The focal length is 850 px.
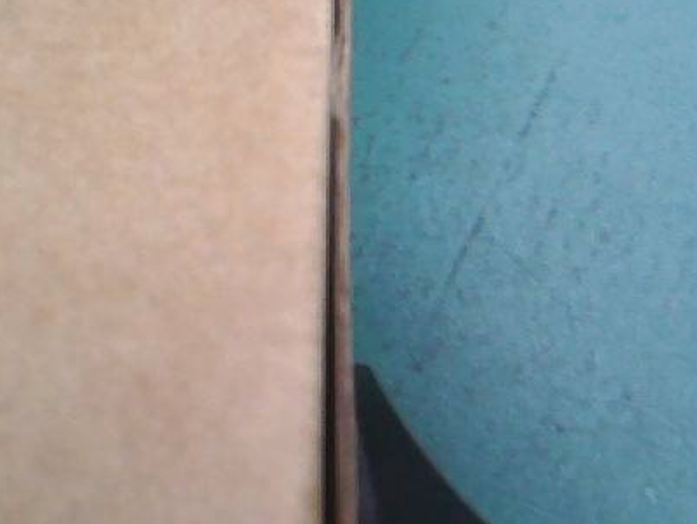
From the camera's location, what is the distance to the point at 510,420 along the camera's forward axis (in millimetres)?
255

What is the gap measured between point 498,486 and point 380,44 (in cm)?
14.5

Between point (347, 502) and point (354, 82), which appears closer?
point (347, 502)

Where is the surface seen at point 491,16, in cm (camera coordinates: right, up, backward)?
(4.8, 8.2, -28.5)

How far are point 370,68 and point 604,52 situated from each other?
7.5 cm

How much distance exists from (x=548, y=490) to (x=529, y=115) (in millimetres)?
113

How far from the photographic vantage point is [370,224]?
272mm

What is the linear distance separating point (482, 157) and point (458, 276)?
4.0cm

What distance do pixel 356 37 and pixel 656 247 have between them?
0.385 ft

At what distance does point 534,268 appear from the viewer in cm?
26.4

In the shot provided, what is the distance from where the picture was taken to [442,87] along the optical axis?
0.921 ft

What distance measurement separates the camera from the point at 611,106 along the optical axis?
0.897 ft

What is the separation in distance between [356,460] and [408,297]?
17.3cm

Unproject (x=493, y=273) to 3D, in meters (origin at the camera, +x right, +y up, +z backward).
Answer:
(0.044, -0.003, -0.265)

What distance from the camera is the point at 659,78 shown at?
274 mm

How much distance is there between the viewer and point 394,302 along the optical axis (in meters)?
0.266

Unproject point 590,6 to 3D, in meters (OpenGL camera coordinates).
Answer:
(0.079, 0.084, -0.283)

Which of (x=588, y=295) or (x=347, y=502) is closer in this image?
(x=347, y=502)

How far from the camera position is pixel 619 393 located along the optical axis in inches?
10.00

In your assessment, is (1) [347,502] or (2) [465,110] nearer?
(1) [347,502]

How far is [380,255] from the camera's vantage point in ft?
0.884
